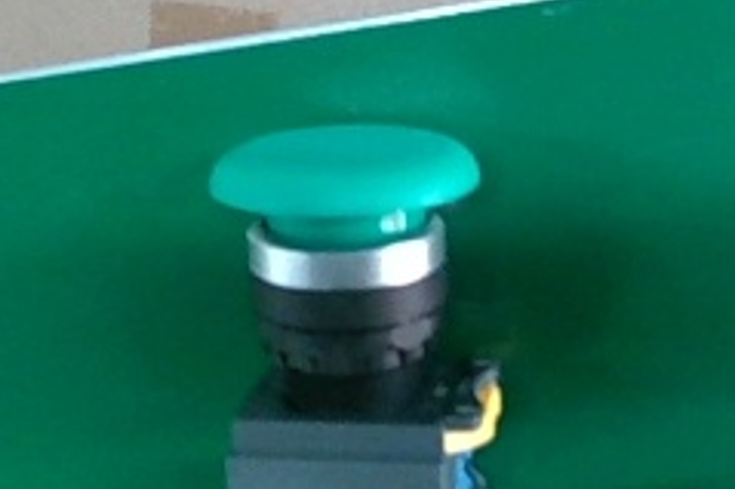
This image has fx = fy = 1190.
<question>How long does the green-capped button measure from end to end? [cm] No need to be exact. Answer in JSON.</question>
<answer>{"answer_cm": 4}</answer>
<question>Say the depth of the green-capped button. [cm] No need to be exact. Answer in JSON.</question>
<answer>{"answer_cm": 18}</answer>
